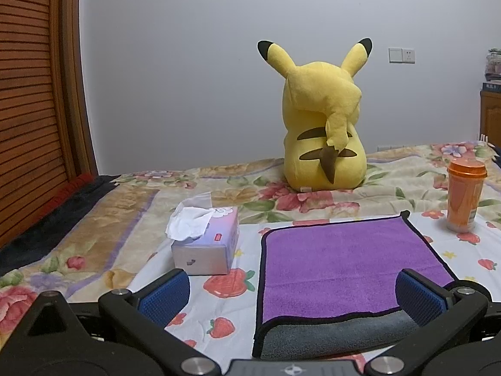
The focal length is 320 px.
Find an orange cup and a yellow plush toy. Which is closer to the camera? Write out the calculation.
Orange cup: pixel (467, 174), depth ≈ 53.3 cm
Yellow plush toy: pixel (321, 96), depth ≈ 79.1 cm
Comparison: 53.3 < 79.1
Closer to the camera: orange cup
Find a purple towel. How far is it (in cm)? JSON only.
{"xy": [321, 273], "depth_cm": 48.5}
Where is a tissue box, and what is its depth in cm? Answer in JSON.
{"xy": [209, 253], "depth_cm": 48.4}
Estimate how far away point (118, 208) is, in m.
0.76
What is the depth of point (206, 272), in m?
0.49
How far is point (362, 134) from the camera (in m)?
1.90
